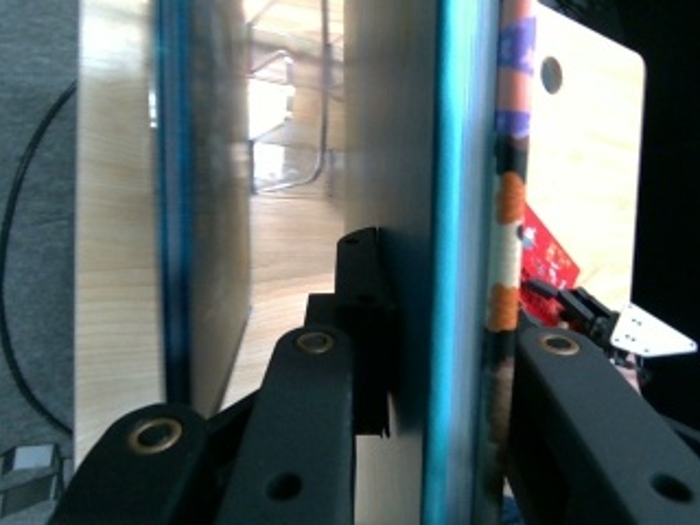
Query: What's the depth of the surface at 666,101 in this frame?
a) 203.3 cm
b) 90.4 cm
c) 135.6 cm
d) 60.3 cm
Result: c
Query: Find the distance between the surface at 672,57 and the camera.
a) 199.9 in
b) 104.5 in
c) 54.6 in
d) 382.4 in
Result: c
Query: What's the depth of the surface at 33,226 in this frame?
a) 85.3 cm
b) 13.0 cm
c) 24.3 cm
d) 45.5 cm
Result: a
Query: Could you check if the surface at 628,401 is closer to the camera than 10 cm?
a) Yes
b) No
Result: a
